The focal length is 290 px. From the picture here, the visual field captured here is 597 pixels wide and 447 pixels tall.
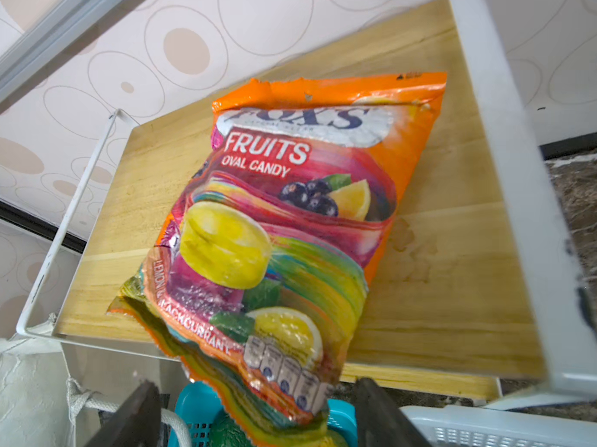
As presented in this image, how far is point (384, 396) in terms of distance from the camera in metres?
0.09

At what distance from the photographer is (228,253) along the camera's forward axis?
0.372 ft

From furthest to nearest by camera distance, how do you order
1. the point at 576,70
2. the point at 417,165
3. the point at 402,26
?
1. the point at 576,70
2. the point at 402,26
3. the point at 417,165

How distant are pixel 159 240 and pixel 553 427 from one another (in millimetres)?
332

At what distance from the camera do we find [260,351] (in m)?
0.10

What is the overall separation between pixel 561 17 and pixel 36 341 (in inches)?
27.49

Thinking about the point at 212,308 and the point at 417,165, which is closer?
the point at 212,308

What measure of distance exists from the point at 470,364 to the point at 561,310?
0.03 meters

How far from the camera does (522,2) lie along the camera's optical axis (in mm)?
335

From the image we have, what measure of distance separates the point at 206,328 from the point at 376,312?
0.07 metres

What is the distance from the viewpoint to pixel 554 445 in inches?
10.69

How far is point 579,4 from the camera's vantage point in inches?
13.39

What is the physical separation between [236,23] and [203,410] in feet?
1.58

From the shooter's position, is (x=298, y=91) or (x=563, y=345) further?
(x=298, y=91)

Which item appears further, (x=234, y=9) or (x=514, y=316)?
(x=234, y=9)

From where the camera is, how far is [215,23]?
0.33m

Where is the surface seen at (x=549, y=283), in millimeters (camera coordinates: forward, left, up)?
(89, -67, -16)

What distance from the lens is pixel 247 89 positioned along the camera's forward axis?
0.544 ft

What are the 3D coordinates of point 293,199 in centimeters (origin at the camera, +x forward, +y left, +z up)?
(11.9, 0.3, 0.9)

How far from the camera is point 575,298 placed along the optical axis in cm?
8.6

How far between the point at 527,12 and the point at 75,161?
700 mm

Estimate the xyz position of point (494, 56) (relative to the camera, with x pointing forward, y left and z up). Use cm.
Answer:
(12.9, -7.6, 6.2)

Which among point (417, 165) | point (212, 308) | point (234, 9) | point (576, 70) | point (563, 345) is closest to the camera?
point (563, 345)
